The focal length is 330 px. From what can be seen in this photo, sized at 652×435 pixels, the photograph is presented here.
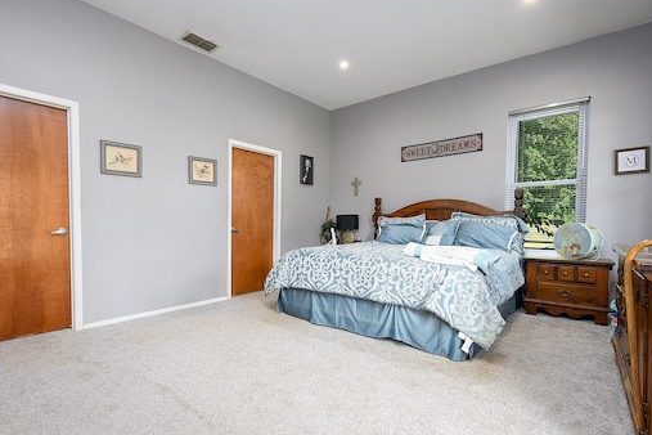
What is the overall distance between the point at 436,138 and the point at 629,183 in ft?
7.05

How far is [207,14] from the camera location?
328 centimetres

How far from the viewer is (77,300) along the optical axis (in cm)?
296

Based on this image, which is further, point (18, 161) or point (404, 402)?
point (18, 161)

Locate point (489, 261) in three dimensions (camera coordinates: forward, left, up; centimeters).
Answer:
(263, -128, -36)

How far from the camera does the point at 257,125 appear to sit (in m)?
4.68

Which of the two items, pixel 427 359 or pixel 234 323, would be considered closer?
pixel 427 359

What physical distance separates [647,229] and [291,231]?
165 inches

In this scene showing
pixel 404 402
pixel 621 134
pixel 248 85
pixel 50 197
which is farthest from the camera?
pixel 248 85

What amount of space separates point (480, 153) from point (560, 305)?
2.04 metres

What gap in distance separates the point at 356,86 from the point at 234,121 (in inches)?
73.9

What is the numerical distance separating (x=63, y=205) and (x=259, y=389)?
251cm

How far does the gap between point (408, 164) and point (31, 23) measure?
438 cm

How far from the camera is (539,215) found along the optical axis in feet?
13.4

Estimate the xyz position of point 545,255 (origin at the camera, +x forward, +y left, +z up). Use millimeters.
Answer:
(3869, -2536, -452)

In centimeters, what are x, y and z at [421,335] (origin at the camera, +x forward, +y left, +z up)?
(257, -74, -93)

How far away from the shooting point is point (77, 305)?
296cm

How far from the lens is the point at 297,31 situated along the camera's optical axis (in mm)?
3560

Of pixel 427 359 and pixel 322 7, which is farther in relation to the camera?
pixel 322 7

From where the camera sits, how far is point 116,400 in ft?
5.79

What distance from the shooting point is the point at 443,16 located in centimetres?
328

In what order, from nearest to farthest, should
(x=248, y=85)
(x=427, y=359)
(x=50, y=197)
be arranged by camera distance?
1. (x=427, y=359)
2. (x=50, y=197)
3. (x=248, y=85)

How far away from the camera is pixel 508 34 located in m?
3.60
